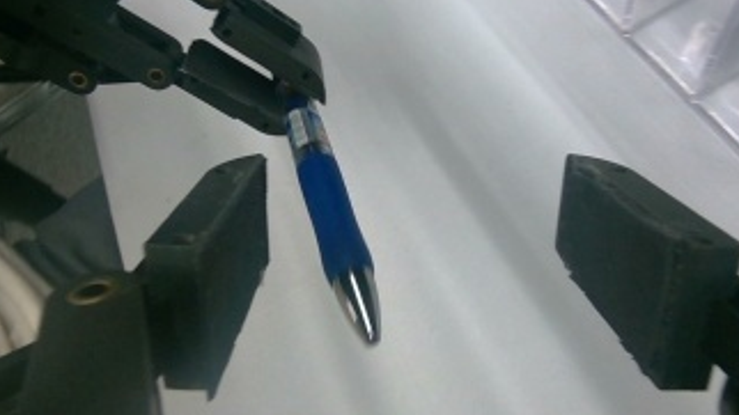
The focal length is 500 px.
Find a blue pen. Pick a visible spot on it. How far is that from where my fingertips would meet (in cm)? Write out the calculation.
Where the fingertips would meet: at (408, 189), depth ~ 11.2 cm
Blue pen: at (347, 262), depth ~ 11.5 cm
Forward = object depth - fingertip depth = 11.5 - 11.2 = 0.3 cm
Right of the fingertips ~ -1.4 cm
Down from the fingertips ~ 1.7 cm
Total distance = sqrt(forward**2 + right**2 + down**2) = sqrt(0.3**2 + (-1.4)**2 + 1.7**2) = 2.2 cm
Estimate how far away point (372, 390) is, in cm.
20.8
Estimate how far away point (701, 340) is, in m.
0.07
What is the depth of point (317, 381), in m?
0.22
